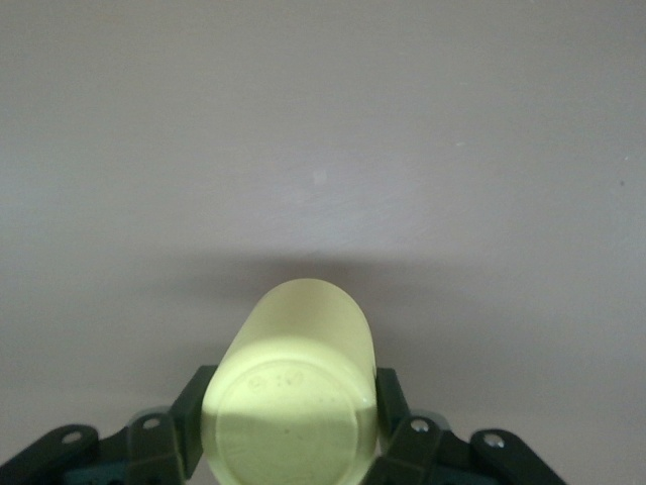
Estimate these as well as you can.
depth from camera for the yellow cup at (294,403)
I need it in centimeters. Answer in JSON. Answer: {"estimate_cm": 11.7}
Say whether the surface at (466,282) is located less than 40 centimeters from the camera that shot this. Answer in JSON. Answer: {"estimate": true}
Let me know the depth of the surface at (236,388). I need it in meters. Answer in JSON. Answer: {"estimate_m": 0.118}
